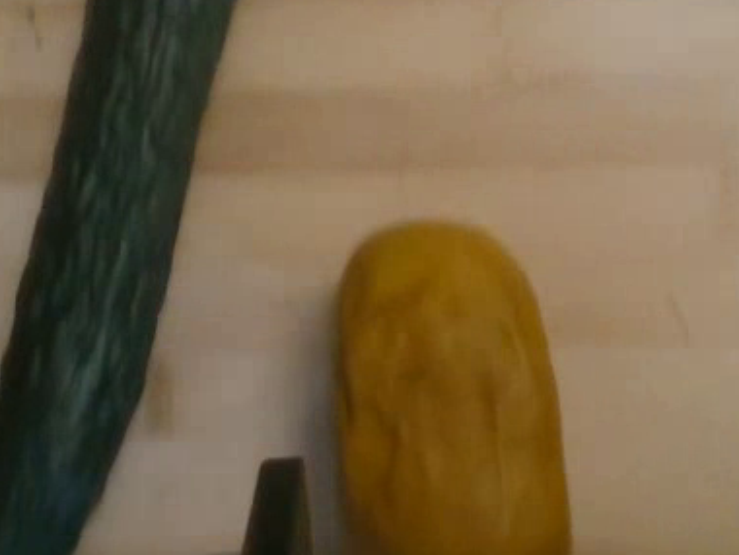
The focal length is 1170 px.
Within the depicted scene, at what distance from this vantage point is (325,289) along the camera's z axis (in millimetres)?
303

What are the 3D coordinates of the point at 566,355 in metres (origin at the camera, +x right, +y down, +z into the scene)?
(0.050, 0.020, 0.297)

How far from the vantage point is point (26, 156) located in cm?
31.3

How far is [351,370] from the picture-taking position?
0.26m

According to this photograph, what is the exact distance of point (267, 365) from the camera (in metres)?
0.30

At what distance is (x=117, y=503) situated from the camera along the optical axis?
0.968 feet

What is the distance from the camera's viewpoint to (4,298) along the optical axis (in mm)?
307

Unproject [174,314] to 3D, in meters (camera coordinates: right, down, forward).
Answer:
(-0.051, 0.010, 0.303)

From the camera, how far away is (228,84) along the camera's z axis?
1.025ft

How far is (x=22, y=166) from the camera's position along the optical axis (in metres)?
0.31

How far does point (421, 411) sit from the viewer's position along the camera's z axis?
0.818ft
